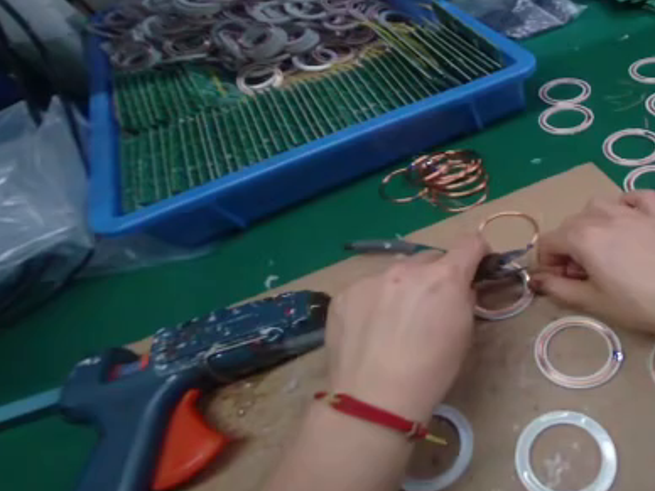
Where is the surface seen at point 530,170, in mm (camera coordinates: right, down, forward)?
(162, -75, 411)

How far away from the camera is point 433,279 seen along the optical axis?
0.289m

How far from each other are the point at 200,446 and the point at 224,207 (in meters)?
0.201

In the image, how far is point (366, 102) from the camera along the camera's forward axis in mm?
460

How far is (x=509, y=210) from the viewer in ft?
1.282

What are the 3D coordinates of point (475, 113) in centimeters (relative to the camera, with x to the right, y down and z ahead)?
(12.1, -14.7, 43.1)

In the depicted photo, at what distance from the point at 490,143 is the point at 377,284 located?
0.237 metres

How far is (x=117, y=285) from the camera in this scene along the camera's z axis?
0.527m

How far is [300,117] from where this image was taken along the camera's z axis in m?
0.475

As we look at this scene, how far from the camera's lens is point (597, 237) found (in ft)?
0.893

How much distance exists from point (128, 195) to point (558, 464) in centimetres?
38.8

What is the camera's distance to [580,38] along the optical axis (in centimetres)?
48.6

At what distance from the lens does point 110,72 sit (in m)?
0.662

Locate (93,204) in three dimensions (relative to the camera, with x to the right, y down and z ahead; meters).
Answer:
(-0.167, -0.049, 0.489)

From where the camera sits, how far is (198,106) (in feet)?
1.803

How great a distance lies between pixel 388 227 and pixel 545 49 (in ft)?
1.045

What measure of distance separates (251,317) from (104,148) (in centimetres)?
27.6

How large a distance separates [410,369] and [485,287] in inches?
4.66
